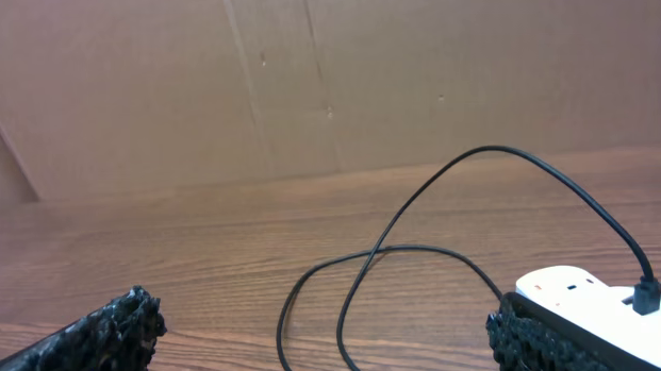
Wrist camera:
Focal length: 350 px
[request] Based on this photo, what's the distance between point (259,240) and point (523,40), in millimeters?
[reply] 487 mm.
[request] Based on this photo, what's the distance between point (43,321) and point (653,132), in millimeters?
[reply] 888 mm.
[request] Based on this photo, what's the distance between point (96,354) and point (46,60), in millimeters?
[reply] 899 mm.
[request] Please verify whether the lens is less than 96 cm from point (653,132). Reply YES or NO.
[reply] YES.
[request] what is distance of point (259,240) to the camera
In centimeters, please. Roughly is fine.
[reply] 50 cm.
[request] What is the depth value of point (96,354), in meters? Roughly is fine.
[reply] 0.07 m.
